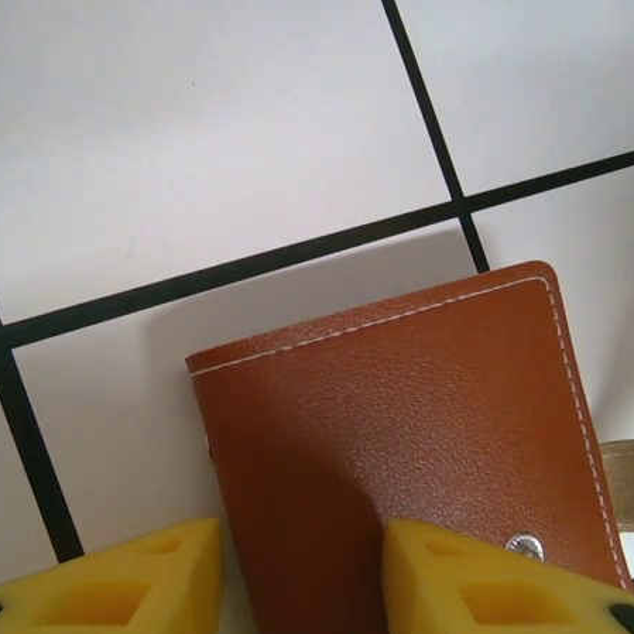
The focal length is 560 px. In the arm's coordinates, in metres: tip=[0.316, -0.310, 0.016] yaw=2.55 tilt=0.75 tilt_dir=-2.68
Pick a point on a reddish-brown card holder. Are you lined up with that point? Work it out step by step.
Reddish-brown card holder: at (410, 407)
Spot straight below the gripper: (303, 544)
Gap right in the picture: about 0.017 m
Gap up in the picture: about 0.023 m
Picture right, in the arm's axes = (cos(yaw), sin(yaw)) = (cos(2.55), sin(2.55)) = (-0.830, 0.558)
Picture up, in the arm's axes = (-sin(yaw), cos(yaw)) = (-0.558, -0.830)
Move = gap right * picture right + gap up * picture up = 0.017 * (-0.830, 0.558) + 0.023 * (-0.558, -0.830) = (-0.027, -0.010) m
Target = tip + move = (0.316, -0.310) + (-0.027, -0.010) = (0.289, -0.320) m
Length of the move = sqrt((-0.027)^2 + (-0.010)^2) = 0.029 m
Lined up (within 0.02 m)? 0.029 >= 0.02, so no
